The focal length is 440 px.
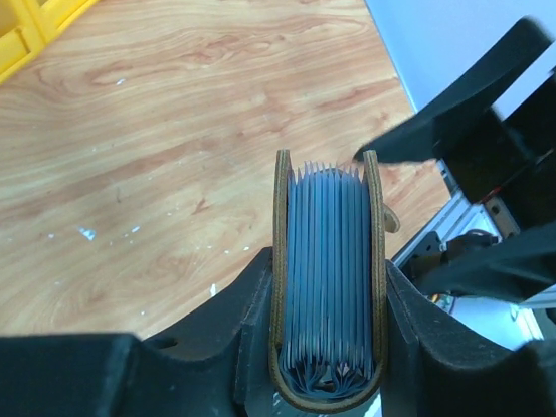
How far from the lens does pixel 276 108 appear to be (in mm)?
585

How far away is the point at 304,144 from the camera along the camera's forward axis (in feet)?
1.980

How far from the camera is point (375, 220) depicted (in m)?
0.117

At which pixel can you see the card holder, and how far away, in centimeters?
[328, 260], 11.5 centimeters

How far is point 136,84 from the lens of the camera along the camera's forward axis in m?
0.468

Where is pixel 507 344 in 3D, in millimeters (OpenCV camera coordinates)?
(472, 281, 841)

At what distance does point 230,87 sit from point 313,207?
1.484 ft

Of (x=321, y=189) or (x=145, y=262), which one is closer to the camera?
(x=321, y=189)

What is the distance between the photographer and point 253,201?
0.526 metres

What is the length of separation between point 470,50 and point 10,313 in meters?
0.797

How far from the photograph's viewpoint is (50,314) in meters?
0.377

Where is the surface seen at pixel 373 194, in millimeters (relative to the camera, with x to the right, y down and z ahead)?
(27, -4, 120)

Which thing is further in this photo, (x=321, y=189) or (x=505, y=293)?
(x=505, y=293)

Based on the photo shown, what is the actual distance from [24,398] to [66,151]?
418 millimetres

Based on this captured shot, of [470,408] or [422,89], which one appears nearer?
[470,408]

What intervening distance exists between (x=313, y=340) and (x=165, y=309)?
1.136 ft

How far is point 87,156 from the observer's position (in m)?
0.423

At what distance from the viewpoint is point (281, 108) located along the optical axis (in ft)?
1.939
